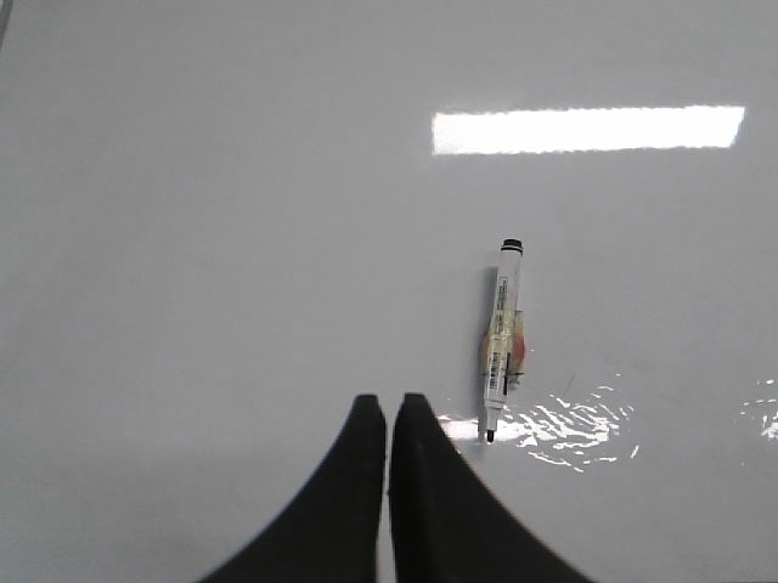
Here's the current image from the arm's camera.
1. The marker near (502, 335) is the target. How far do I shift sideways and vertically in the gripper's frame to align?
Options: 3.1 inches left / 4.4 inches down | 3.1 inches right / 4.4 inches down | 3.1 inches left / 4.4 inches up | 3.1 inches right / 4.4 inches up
3.1 inches right / 4.4 inches down
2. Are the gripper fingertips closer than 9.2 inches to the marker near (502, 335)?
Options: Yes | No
No
